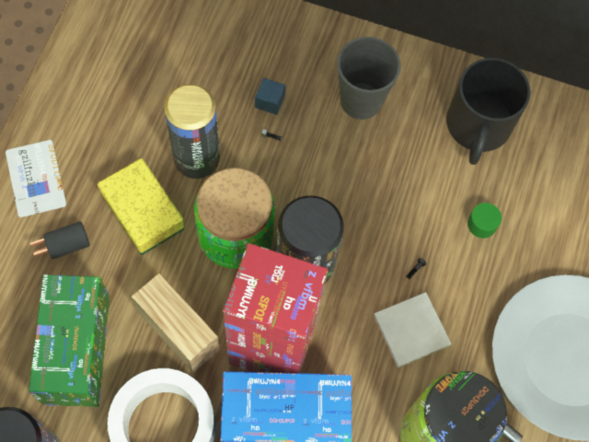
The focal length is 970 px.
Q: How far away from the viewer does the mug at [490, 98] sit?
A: 45.7 in
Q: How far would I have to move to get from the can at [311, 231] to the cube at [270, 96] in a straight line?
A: 8.9 in
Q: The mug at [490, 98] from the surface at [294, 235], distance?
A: 13.6 in
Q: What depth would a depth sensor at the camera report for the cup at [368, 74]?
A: 45.1 in
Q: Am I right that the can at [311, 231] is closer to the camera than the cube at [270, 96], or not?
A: yes
